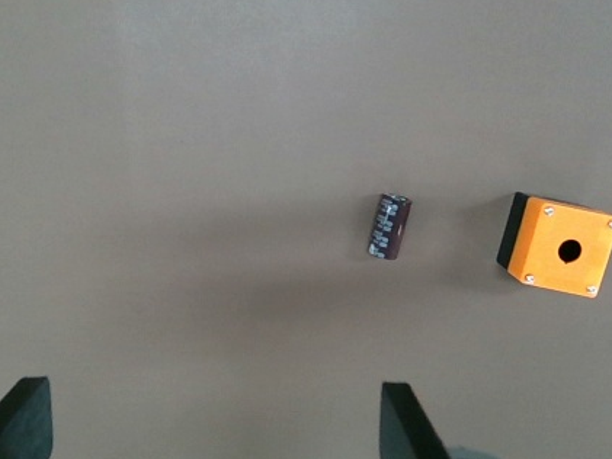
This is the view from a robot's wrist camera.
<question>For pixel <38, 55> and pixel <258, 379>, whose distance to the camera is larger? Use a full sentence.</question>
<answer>Of pixel <38, 55> and pixel <258, 379>, the one with the larger depth is pixel <258, 379>.</answer>
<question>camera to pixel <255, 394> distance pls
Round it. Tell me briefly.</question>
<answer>Pixel <255, 394> is at a depth of 0.63 m.</answer>
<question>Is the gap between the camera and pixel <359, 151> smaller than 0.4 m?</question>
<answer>No</answer>
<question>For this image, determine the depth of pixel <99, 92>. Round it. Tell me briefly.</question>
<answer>The scene depth at pixel <99, 92> is 0.54 m.</answer>
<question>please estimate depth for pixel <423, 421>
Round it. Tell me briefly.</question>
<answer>Measured from the camera, pixel <423, 421> is 0.13 m away.</answer>
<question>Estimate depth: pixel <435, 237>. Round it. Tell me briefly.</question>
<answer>Pixel <435, 237> lies at roughly 0.59 m from the camera.</answer>
